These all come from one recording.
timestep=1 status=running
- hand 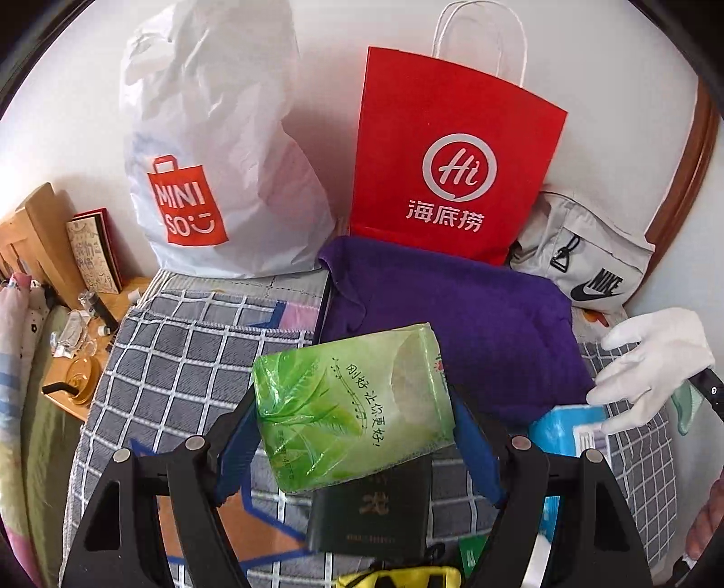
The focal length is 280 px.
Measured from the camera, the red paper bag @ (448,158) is twenty-five centimetres away.
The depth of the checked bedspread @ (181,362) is twenty-five centimetres.
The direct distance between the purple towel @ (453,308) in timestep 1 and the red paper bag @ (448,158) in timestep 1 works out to eighteen centimetres.
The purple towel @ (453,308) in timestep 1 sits thirty-three centimetres from the camera.
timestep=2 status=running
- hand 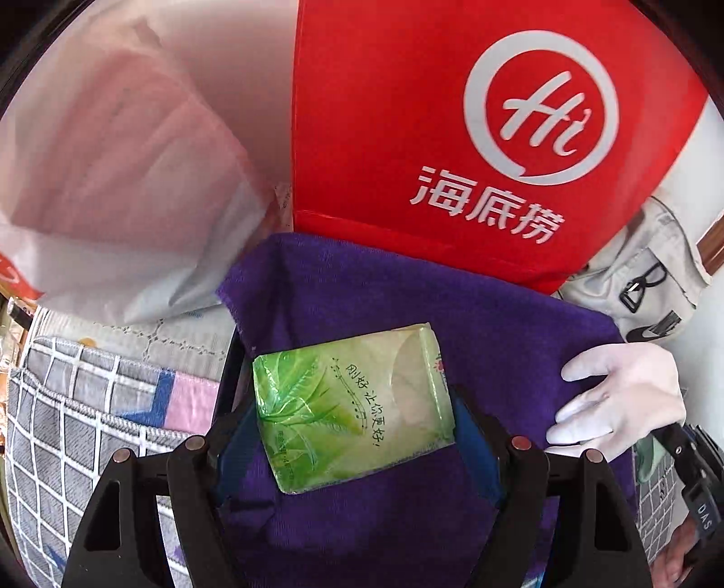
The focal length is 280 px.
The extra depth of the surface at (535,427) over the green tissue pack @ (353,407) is seven centimetres.
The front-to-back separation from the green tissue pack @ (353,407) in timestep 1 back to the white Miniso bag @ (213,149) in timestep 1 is eight centimetres.
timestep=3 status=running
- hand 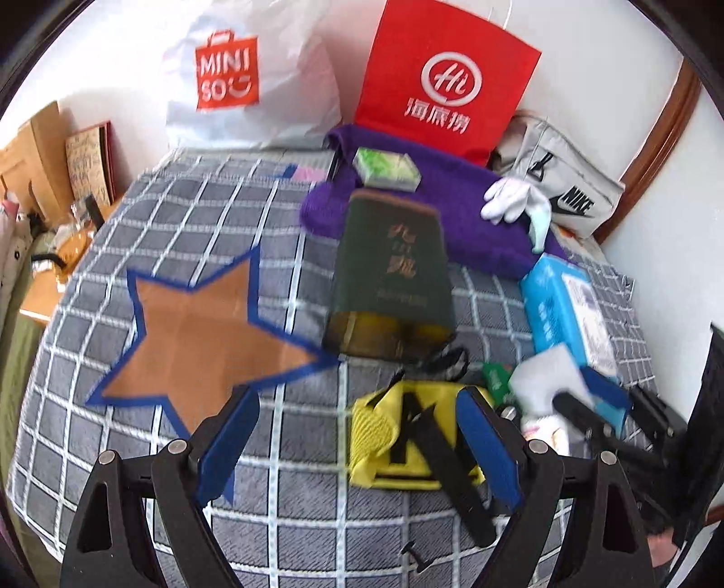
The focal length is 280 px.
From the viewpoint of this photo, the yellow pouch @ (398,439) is sixteen centimetres away.
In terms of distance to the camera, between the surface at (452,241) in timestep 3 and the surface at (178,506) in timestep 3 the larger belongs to the surface at (452,241) in timestep 3.
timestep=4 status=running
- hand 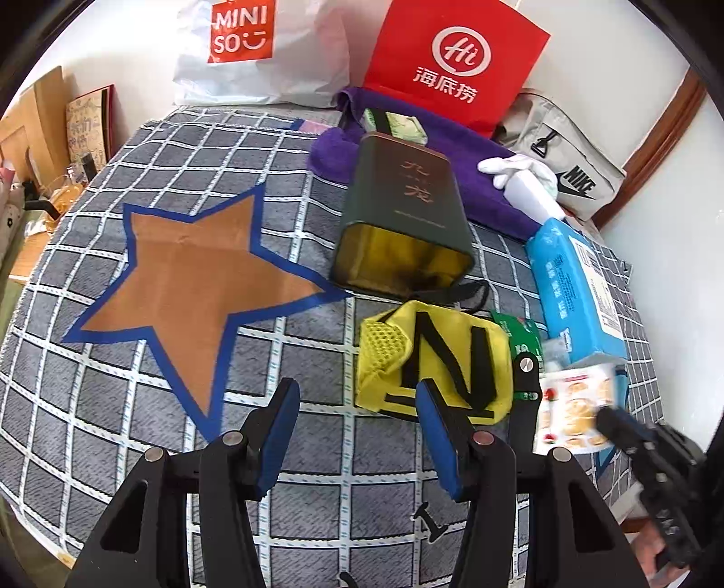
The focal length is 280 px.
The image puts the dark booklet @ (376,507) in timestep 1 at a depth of fifteen centimetres.
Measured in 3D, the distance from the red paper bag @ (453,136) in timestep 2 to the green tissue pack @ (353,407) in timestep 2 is twelve centimetres.
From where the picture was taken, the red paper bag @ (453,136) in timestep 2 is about ten centimetres away.
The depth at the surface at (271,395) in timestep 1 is ten centimetres.
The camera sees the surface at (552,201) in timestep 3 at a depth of thirty-nine centimetres.
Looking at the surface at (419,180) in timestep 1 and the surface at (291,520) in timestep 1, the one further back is the surface at (419,180) in timestep 1.
